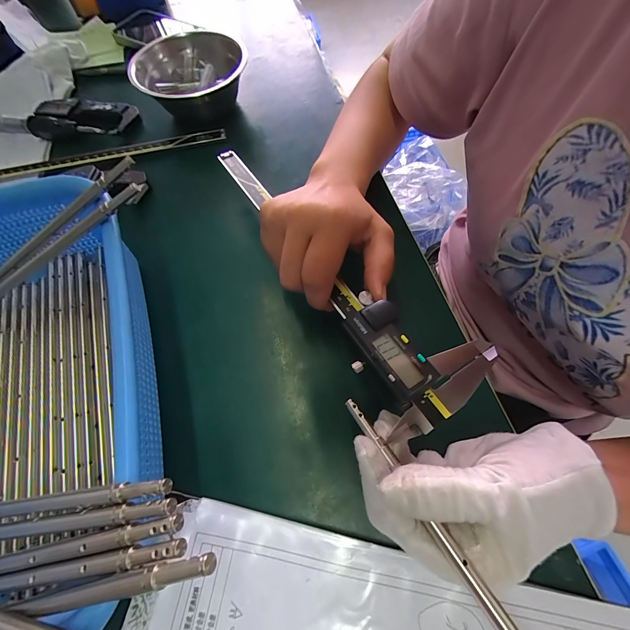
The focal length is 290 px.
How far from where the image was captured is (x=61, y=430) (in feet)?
0.659

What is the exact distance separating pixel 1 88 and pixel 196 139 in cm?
23.5

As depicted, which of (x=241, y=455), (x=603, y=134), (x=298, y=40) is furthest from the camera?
(x=298, y=40)

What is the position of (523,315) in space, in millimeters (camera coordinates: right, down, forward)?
(169, 1, 237)

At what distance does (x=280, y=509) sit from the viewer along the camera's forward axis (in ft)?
0.629

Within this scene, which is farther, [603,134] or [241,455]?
[241,455]

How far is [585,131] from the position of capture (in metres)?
0.154

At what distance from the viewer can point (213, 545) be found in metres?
0.179

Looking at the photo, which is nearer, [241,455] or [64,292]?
[241,455]

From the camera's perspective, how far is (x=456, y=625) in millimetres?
161

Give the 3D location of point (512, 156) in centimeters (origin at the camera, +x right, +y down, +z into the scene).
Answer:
(13.0, -10.5, 19.2)

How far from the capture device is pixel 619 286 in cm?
17.2

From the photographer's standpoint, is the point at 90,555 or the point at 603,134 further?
the point at 603,134

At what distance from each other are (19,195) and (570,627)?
17.50 inches

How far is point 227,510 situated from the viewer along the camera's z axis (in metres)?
0.188

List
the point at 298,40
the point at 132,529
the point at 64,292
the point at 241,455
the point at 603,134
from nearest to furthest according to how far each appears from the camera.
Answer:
the point at 132,529, the point at 603,134, the point at 241,455, the point at 64,292, the point at 298,40

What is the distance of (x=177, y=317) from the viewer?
0.251 m

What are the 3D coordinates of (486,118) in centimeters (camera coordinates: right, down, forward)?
(11.9, -13.6, 20.1)

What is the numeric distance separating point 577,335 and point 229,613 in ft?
0.901

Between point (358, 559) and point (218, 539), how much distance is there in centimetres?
8.6

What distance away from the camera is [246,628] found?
165 millimetres

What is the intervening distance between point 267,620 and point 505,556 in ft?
0.447

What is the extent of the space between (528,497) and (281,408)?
0.492ft
